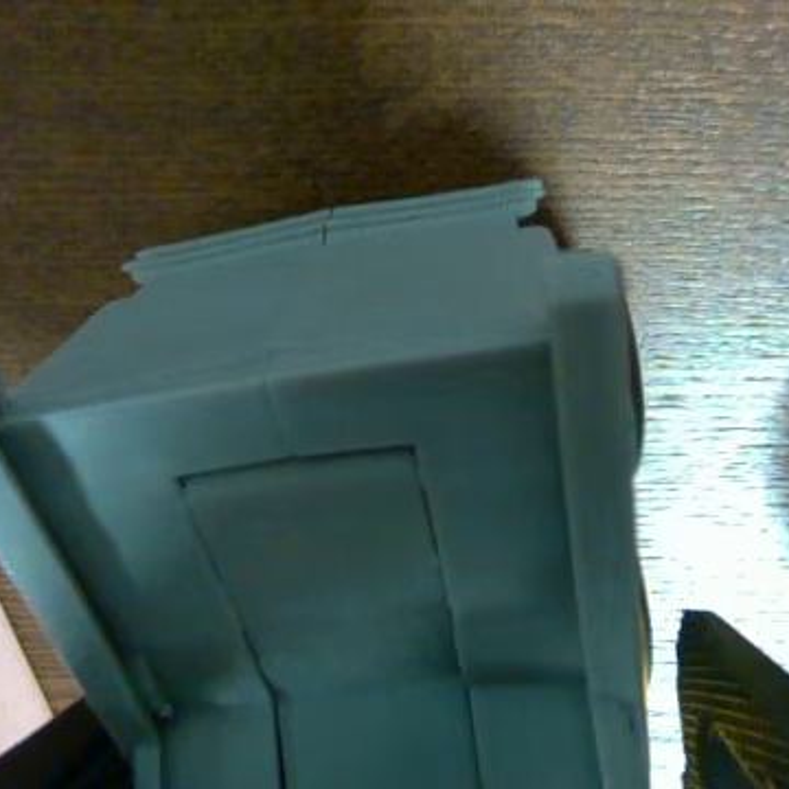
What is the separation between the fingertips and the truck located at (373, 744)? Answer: about 2.4 cm
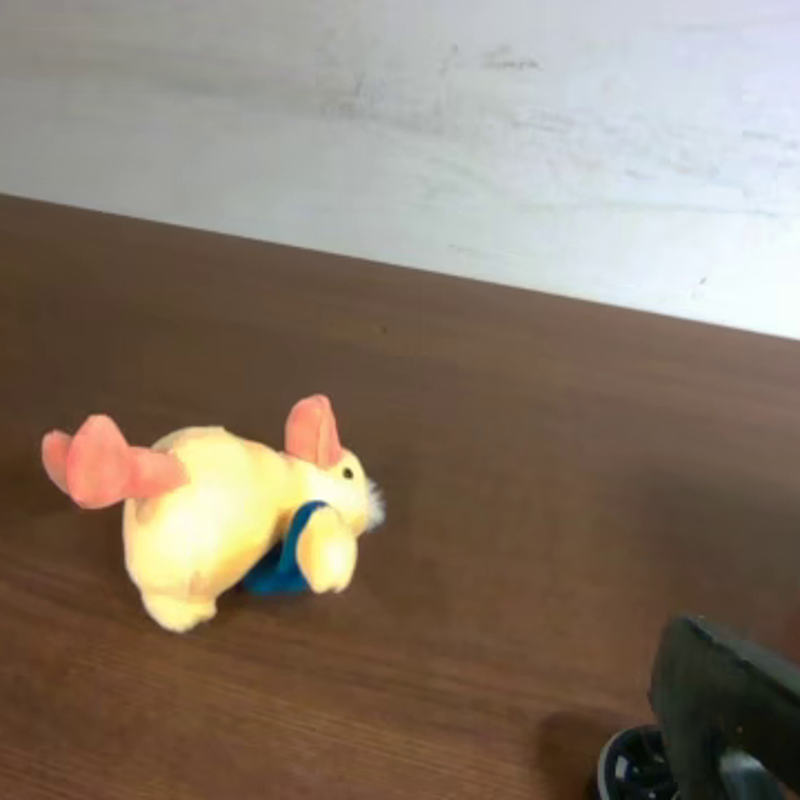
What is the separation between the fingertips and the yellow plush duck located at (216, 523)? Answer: about 18.1 cm
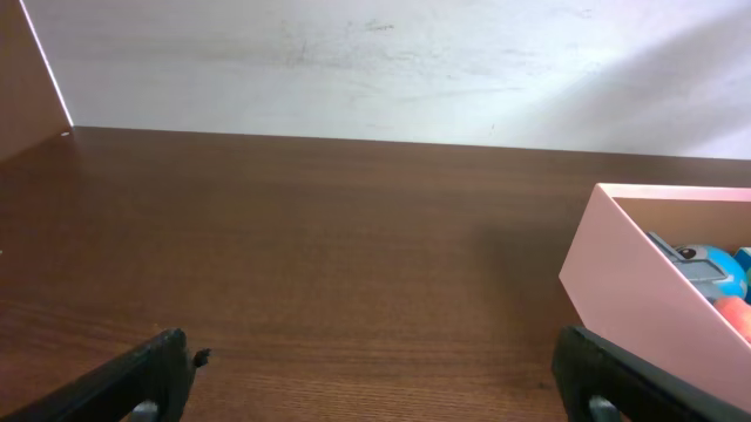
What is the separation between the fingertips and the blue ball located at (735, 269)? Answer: about 34.4 cm
